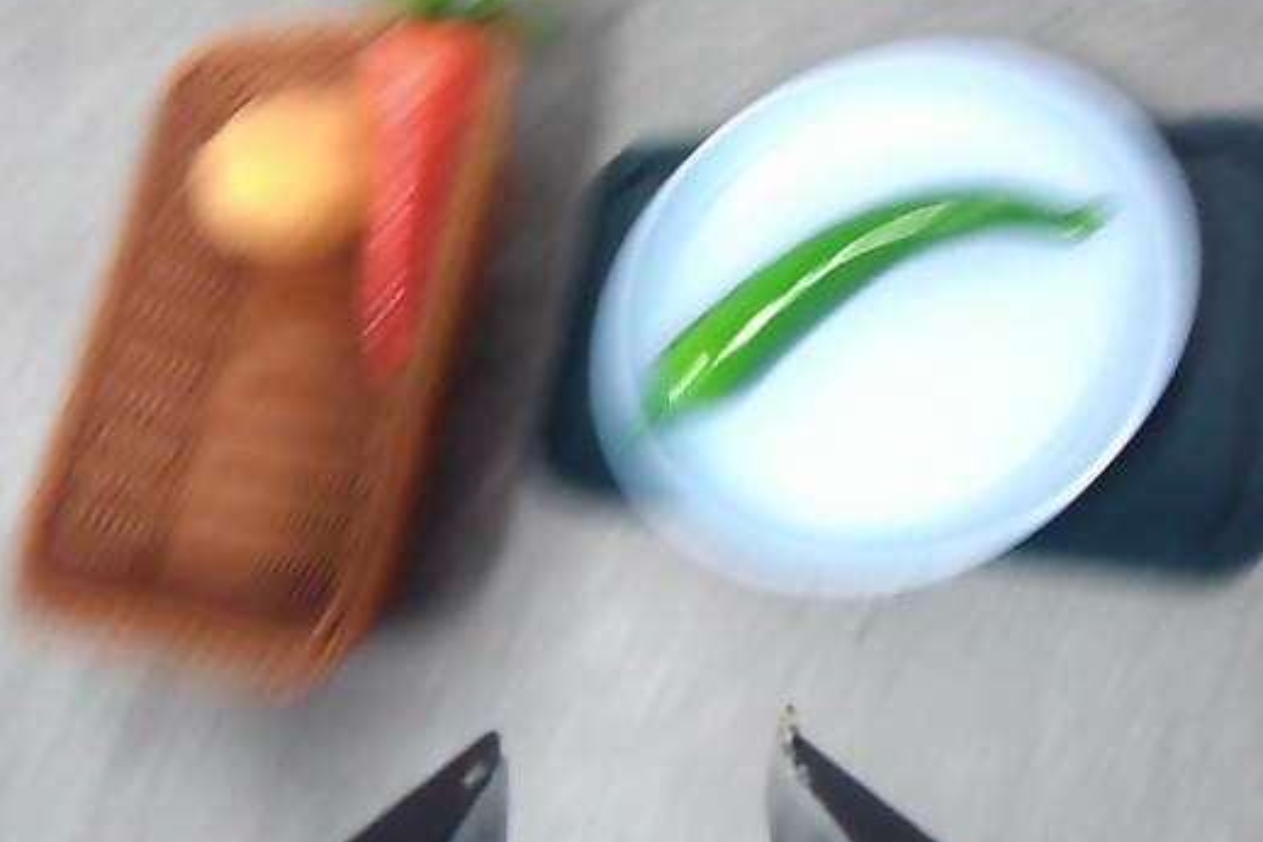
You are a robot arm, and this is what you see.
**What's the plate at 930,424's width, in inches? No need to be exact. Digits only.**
9

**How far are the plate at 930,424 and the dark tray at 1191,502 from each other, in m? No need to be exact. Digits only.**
0.09

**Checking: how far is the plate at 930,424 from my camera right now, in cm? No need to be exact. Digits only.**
38

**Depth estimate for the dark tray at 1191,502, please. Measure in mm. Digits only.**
344

